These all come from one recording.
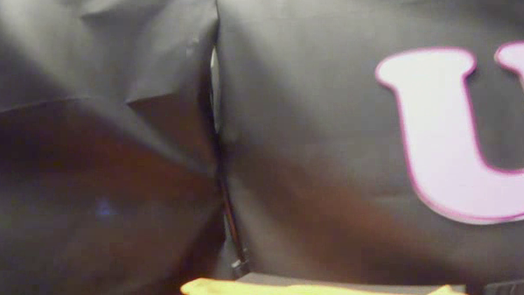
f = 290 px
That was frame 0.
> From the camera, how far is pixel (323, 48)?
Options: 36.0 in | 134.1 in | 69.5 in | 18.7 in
18.7 in
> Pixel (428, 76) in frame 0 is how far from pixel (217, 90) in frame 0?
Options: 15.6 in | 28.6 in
15.6 in
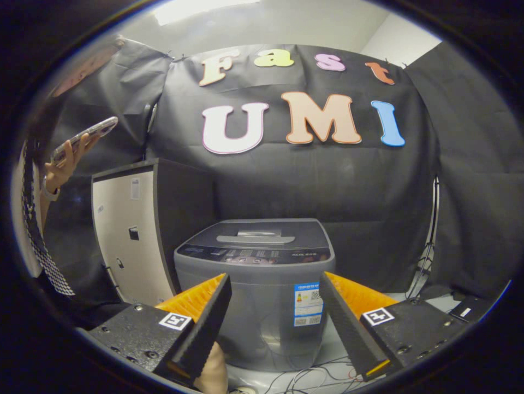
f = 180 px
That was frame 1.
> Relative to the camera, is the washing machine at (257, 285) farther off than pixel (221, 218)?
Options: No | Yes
No
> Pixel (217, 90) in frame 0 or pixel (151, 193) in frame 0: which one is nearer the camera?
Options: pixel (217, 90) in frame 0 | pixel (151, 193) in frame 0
pixel (151, 193) in frame 0
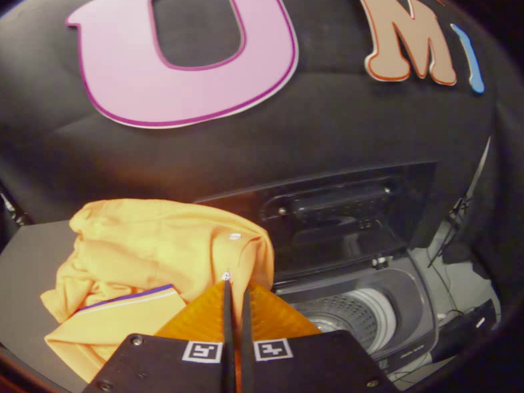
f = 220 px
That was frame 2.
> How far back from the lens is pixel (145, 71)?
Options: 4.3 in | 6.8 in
6.8 in
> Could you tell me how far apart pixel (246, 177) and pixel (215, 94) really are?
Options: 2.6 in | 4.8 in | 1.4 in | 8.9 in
4.8 in
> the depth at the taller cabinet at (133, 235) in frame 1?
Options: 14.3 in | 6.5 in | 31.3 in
14.3 in
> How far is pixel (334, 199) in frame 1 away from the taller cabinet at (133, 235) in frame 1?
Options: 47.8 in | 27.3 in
27.3 in
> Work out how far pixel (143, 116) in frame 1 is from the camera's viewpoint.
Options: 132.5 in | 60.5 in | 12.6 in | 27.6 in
27.6 in
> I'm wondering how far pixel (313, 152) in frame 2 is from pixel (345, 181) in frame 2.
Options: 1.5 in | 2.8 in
2.8 in
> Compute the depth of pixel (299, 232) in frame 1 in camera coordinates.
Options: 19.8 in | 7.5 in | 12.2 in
19.8 in
